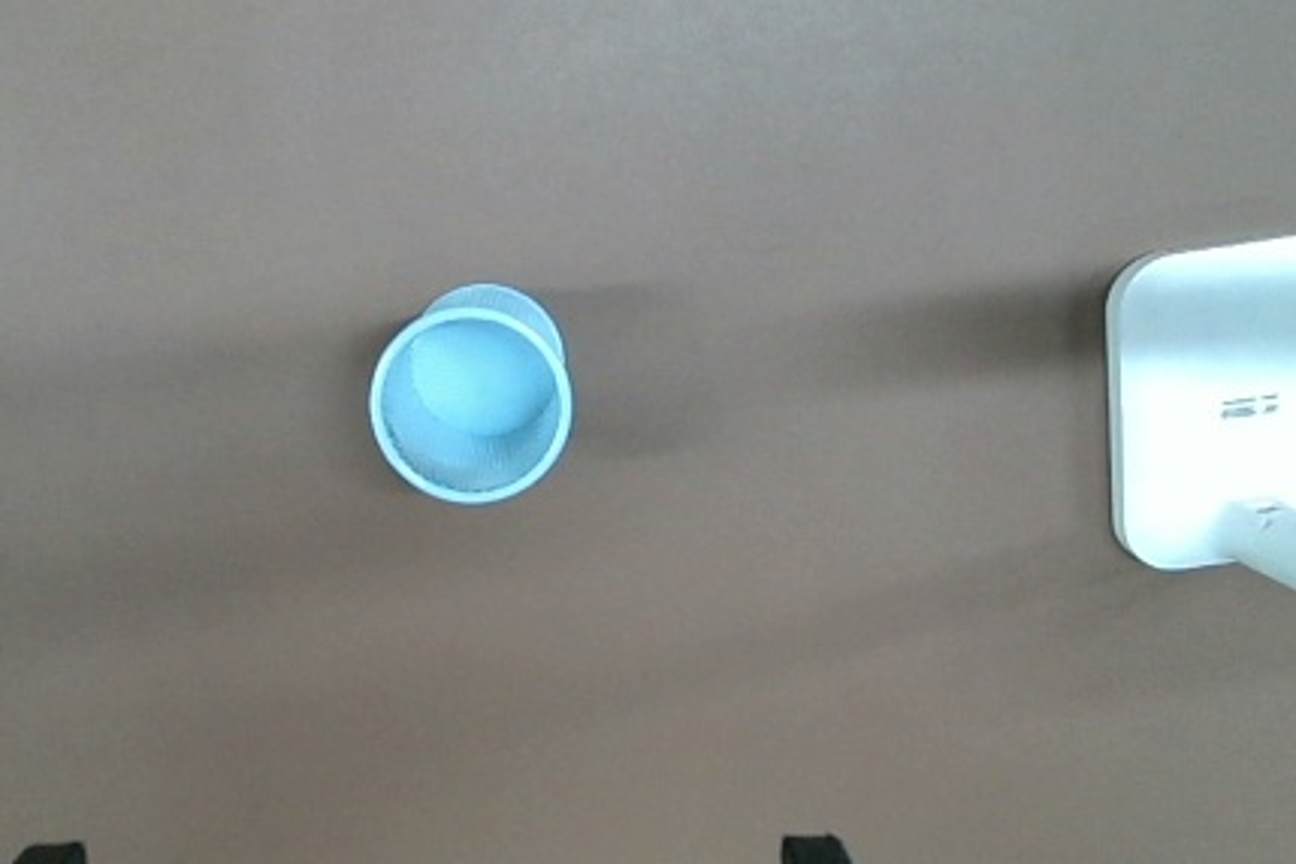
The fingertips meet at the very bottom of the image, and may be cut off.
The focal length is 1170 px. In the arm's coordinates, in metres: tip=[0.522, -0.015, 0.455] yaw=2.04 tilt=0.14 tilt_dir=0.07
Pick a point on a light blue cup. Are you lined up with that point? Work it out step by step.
Light blue cup: at (469, 400)
Spot straight below the gripper: (529, 343)
Offset right in the image ≈ -0.032 m
Offset up in the image ≈ -0.030 m
Image right, in the arm's axes = (cos(yaw), sin(yaw)) = (cos(2.04), sin(2.04)) = (-0.452, 0.892)
Image up, in the arm's axes = (-sin(yaw), cos(yaw)) = (-0.892, -0.452)
Move = offset right * image right + offset up * image up = -0.032 * (-0.452, 0.892) + (-0.030) * (-0.892, -0.452) = (0.041, -0.015) m
Target = tip + move = (0.522, -0.015) + (0.041, -0.015) = (0.563, -0.030) m
Length of the move = sqrt(0.041^2 + (-0.015)^2) = 0.044 m
Lined up (within 0.02 m)? 0.044 >= 0.02, so no
